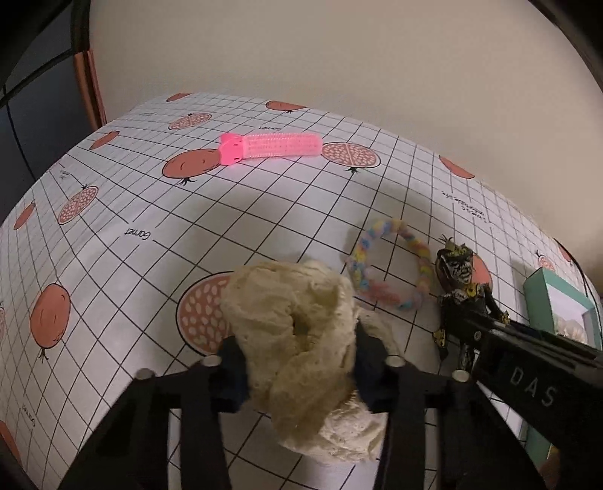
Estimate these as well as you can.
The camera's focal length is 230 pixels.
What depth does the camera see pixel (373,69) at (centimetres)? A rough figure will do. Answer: About 25 centimetres.
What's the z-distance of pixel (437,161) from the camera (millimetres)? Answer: Pixel (437,161) sits about 272 millimetres away.
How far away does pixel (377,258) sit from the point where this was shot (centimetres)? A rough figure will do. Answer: It's roughly 16 centimetres from the lens.
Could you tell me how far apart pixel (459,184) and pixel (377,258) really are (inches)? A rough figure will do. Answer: About 8 inches.
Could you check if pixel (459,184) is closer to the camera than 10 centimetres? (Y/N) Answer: N
